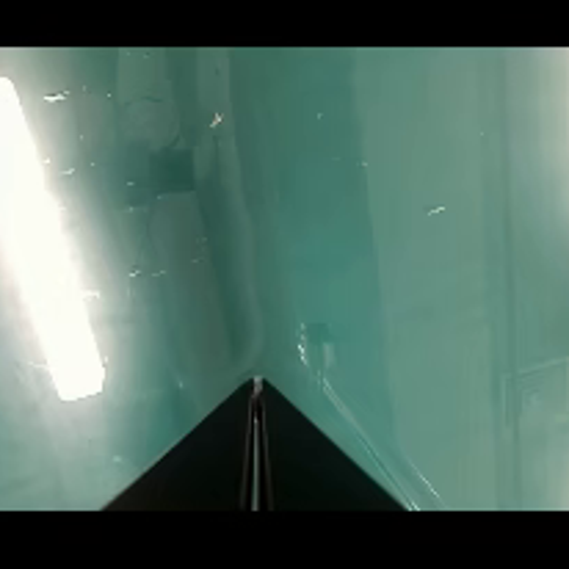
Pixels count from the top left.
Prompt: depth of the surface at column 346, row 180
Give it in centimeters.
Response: 36.7

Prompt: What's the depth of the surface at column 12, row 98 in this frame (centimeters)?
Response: 31.4

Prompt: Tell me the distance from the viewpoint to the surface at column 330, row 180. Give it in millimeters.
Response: 365

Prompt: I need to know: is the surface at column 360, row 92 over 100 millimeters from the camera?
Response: yes

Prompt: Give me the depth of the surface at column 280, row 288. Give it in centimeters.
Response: 37.8

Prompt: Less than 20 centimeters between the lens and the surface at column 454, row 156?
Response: no

